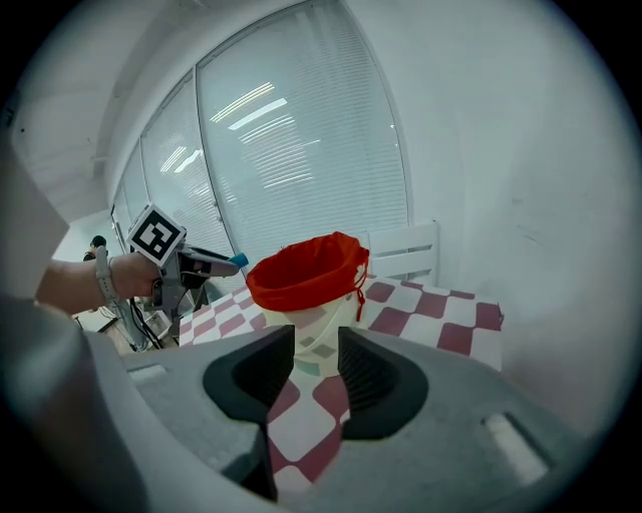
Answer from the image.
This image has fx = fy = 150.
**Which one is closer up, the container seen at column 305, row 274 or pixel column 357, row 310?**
pixel column 357, row 310

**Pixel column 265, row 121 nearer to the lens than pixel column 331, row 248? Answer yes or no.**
no

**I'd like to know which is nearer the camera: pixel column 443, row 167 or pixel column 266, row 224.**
pixel column 443, row 167

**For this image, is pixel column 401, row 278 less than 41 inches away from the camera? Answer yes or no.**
yes

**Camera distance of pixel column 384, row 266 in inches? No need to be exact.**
27 inches

